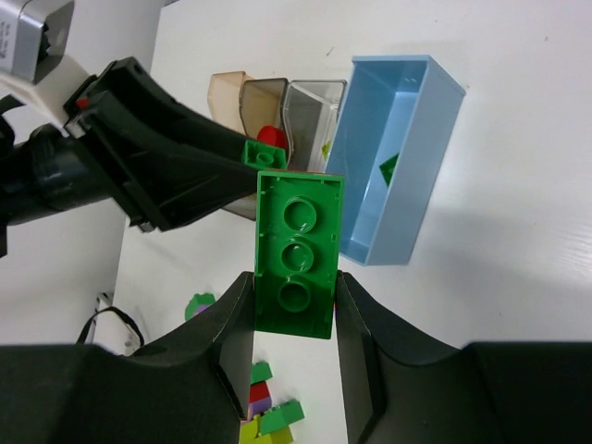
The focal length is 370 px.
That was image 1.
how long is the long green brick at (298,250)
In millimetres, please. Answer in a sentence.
Taking its longest dimension, the long green brick at (298,250) measures about 61 mm.
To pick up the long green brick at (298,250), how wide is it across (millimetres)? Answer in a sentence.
A gripper closing on the long green brick at (298,250) needs an opening of about 30 mm.
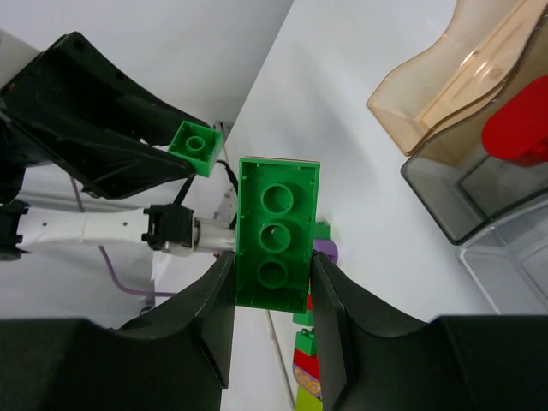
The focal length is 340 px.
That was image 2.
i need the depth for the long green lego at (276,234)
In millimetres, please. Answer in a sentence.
The long green lego at (276,234) appears at a camera distance of 138 mm.
